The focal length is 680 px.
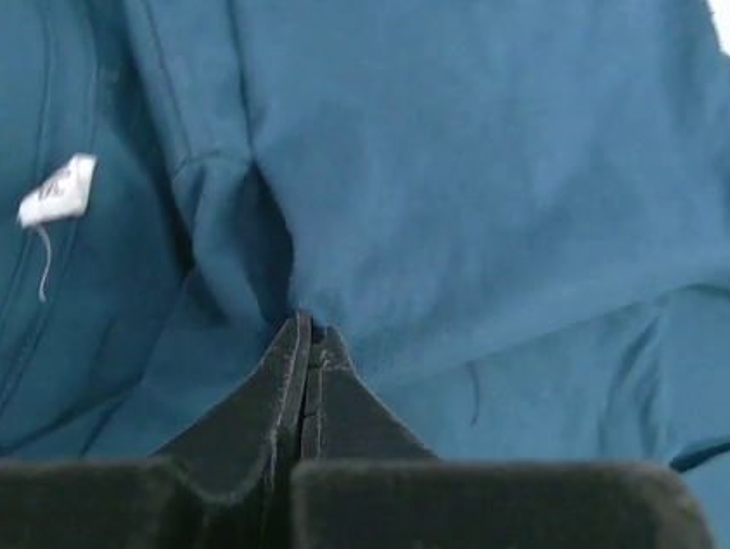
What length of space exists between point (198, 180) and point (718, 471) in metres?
0.241

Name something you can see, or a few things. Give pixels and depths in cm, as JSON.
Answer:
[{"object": "white neck label", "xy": [56, 189], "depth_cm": 16.1}]

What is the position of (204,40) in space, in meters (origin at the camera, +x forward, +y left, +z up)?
(0.171, 0.041, 0.060)

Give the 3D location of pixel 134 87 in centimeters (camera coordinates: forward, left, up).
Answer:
(17.2, 6.0, 4.8)

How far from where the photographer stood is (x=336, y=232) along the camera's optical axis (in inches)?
6.76

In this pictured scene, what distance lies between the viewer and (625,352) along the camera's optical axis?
0.252 meters

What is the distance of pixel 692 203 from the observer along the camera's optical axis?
240mm

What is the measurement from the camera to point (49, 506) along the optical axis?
0.033 meters

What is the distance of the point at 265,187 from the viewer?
17.5cm

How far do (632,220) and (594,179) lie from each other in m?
0.020

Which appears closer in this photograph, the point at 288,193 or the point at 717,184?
the point at 288,193

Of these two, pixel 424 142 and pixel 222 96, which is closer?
pixel 222 96

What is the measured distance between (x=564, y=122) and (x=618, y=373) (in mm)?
95

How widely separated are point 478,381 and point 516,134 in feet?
0.261

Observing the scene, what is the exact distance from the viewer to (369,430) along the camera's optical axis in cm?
8.9

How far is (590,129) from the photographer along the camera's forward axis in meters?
0.224

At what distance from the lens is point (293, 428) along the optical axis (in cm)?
9.1

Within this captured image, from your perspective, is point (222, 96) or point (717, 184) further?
point (717, 184)
